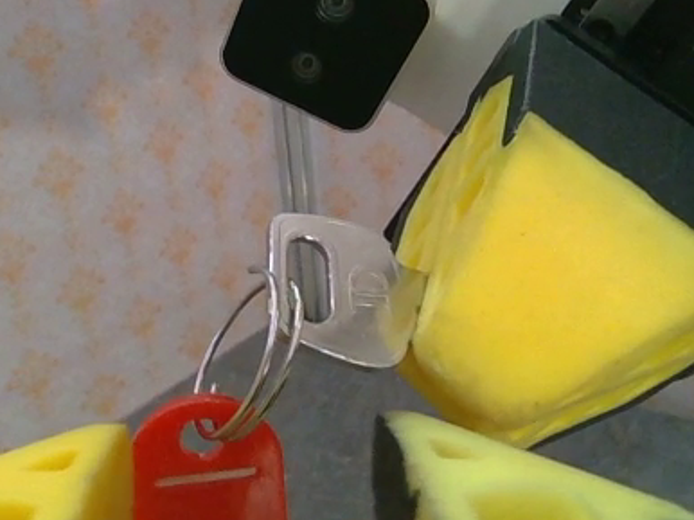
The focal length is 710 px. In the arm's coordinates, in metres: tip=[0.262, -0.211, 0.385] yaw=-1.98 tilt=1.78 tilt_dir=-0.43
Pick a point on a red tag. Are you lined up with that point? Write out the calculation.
Red tag: pixel (213, 513)
Going straight down, the gripper lands at: (258, 471)
Gap right in the image ~ -0.006 m
Gap up in the image ~ -0.002 m
Image right, in the arm's axes = (cos(yaw), sin(yaw)) = (cos(-1.98), sin(-1.98)) = (-0.398, -0.917)
Image up, in the arm's axes = (-sin(yaw), cos(yaw)) = (0.917, -0.398)
Move = gap right * image right + gap up * image up = -0.006 * (-0.398, -0.917) + (-0.002) * (0.917, -0.398) = (0.001, 0.006) m
Target = tip + move = (0.262, -0.211) + (0.001, 0.006) = (0.263, -0.205) m
Length of the move = sqrt(0.001**2 + 0.006**2) = 0.006 m
Lined up (within 0.02 m)? 0.006 < 0.02, so yes
